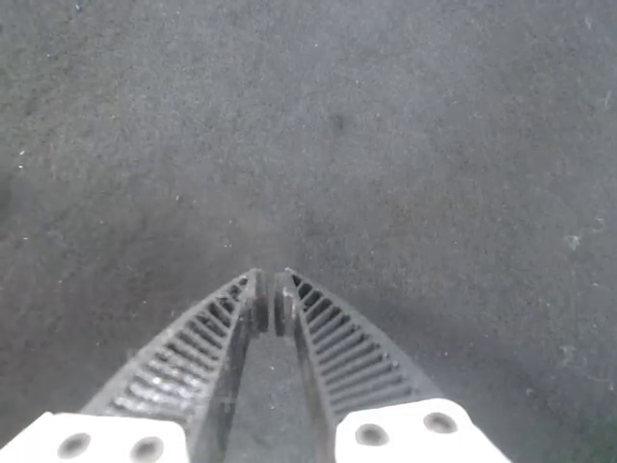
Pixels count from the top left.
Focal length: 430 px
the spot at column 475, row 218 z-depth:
0.154 m
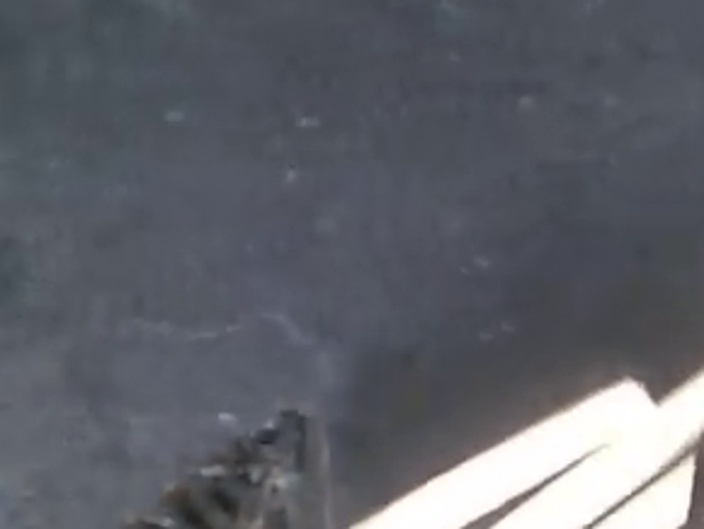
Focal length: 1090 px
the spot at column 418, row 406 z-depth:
0.122 m
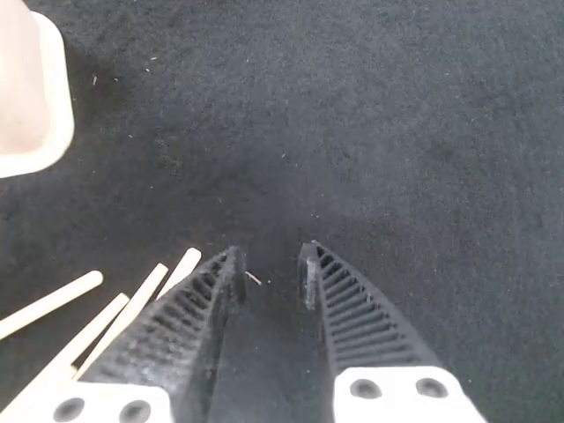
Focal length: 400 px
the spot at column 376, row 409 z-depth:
0.072 m
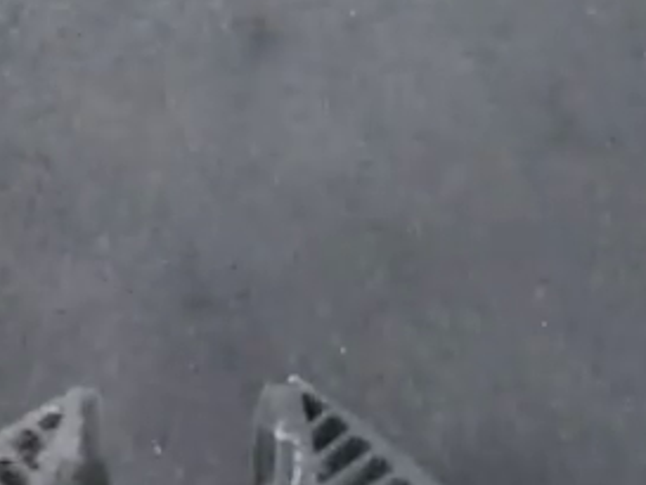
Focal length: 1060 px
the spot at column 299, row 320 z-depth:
0.158 m
